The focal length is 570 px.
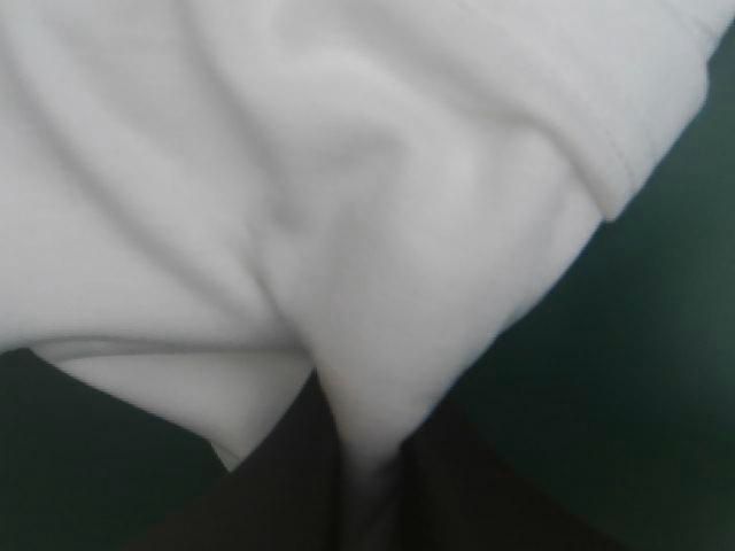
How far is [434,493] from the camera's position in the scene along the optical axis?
0.072 metres

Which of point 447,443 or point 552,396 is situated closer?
point 447,443

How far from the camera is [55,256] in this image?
0.132 meters

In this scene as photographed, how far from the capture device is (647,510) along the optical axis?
0.115m

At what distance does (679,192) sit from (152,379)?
121mm

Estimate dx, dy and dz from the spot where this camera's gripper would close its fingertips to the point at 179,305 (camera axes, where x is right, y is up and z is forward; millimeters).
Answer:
(-43, 19, 5)

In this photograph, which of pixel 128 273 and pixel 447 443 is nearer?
pixel 447 443

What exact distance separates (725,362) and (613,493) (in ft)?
0.113

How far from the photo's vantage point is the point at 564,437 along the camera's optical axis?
4.74 inches

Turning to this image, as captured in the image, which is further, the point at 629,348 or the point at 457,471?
the point at 629,348

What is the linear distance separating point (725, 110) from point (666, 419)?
0.060m

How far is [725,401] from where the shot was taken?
110 millimetres

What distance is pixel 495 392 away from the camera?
4.92 inches

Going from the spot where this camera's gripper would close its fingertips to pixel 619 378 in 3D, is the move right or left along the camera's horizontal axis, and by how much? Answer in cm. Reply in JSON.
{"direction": "right", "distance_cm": 5.0}

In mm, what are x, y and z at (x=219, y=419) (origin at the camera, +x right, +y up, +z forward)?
(-34, -39, 131)

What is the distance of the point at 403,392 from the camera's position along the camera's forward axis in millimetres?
101

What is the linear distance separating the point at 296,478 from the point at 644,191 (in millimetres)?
85

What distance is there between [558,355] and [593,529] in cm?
5.9

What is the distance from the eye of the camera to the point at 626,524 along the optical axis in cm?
11.7

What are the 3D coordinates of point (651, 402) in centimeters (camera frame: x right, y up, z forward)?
(5.7, -3.1, 11.4)

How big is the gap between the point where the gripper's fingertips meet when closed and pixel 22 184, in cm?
9.7

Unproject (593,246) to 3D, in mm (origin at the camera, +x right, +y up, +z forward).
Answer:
(46, 1, 117)

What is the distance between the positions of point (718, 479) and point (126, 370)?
5.07 inches

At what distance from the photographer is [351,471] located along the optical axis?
0.101 meters
